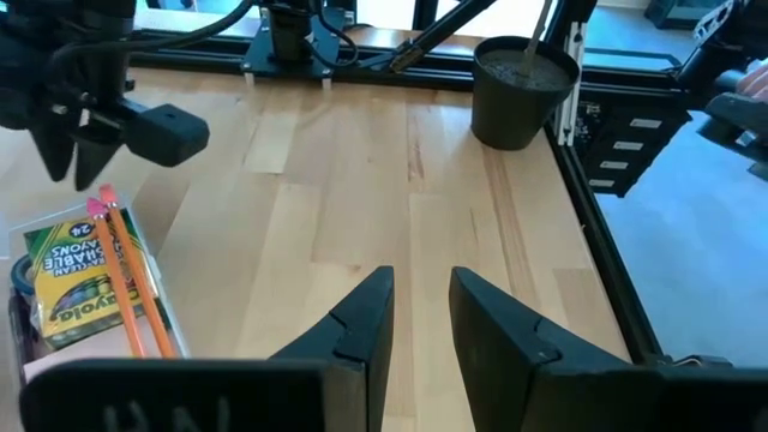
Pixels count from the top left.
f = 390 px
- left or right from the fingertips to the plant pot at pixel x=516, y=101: right
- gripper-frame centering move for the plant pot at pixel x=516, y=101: right: 13 centimeters / up: 3 centimeters
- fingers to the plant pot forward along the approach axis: 34 centimeters
